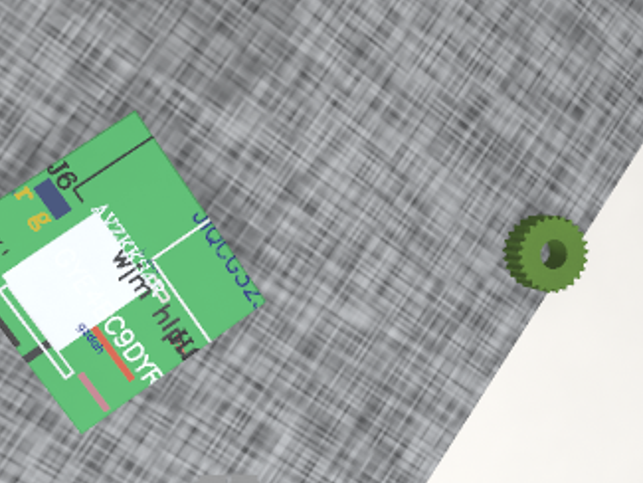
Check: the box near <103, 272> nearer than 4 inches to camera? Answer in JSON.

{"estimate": false}

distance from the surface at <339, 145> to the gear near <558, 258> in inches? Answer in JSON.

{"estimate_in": 4.9}

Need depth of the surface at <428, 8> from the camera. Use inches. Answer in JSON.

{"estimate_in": 11.8}

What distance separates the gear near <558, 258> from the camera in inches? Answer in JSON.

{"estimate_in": 12.6}

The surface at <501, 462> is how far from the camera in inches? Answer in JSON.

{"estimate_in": 13.0}

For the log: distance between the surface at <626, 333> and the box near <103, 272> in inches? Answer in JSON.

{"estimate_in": 10.6}

